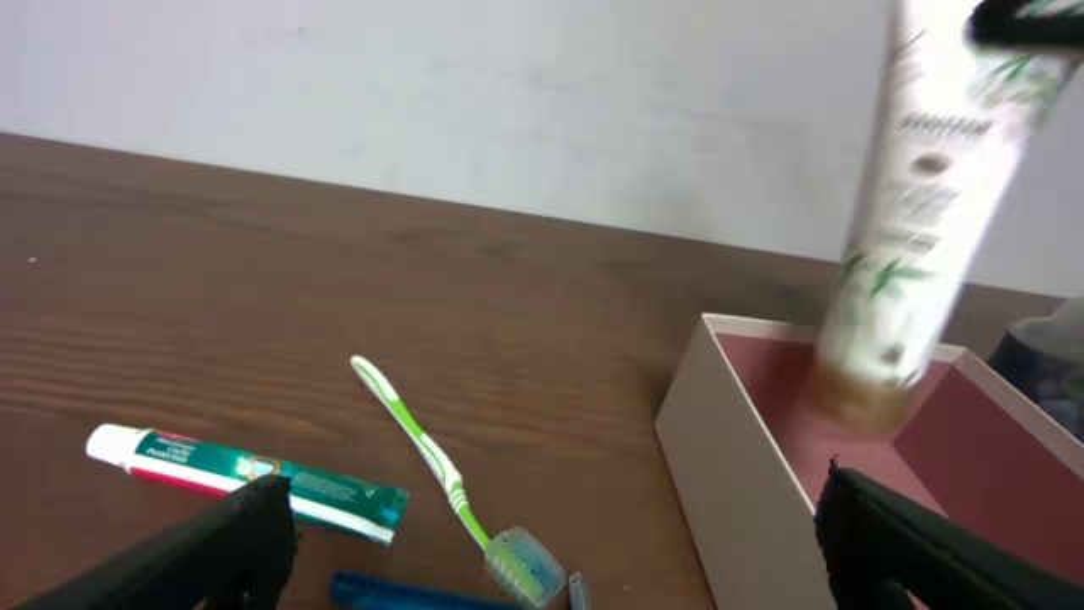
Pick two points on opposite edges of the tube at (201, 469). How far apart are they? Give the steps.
True span ≈ 14.6 cm
Opposite edges: (89, 441), (398, 518)
Apparent span = √((398 − 89)² + (518 − 441)²) = 318 px
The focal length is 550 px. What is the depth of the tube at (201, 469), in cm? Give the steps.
Distance = focal length × true span ÷ apparent span = 550 × 14.6 ÷ 318 = 25.3 cm
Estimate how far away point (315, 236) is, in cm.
48.1
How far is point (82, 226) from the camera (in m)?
0.42
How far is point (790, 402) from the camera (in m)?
0.37
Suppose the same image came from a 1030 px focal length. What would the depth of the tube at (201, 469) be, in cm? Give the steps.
Distance = focal length × true span ÷ apparent span = 1030 × 14.6 ÷ 318 = 47.3 cm
